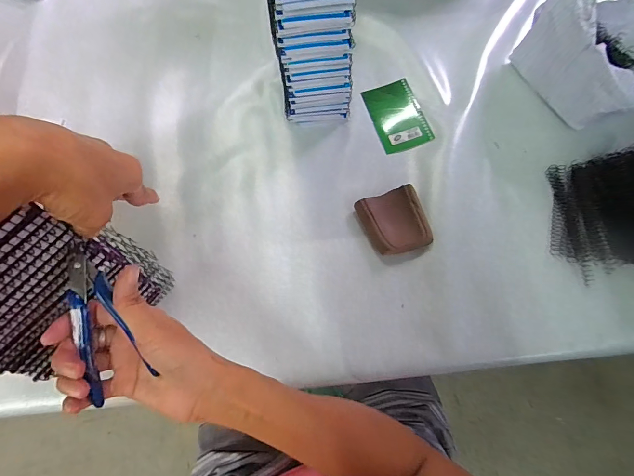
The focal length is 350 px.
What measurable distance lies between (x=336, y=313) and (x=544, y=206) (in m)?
0.350

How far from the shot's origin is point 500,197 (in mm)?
523

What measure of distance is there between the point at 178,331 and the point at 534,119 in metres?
0.627

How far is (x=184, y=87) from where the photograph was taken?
0.603 meters

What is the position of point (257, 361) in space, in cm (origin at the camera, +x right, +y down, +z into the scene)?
(-7.4, 15.4, 43.6)

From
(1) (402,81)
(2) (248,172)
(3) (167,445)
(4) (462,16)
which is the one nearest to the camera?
(2) (248,172)

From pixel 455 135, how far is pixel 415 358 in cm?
36.3

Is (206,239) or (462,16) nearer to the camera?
(206,239)

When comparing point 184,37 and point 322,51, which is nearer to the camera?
point 322,51

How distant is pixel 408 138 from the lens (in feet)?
1.865

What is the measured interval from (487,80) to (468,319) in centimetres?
43.2

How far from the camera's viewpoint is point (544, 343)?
44.6cm

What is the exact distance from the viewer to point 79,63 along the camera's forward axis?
2.088ft

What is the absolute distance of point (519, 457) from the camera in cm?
112.7

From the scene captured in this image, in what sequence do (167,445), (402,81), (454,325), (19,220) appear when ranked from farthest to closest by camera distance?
(167,445)
(402,81)
(454,325)
(19,220)

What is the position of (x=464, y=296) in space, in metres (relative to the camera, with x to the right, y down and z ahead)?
(0.198, 0.078, 0.467)

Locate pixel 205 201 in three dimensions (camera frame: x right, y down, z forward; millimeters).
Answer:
(-165, -55, 517)

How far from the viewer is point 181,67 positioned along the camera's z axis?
2.057 feet

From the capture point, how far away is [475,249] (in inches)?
19.47

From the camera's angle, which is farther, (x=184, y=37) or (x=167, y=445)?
(x=167, y=445)

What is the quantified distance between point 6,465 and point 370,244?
145.1 cm

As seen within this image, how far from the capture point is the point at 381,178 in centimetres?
52.5

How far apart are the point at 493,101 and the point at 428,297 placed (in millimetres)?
370
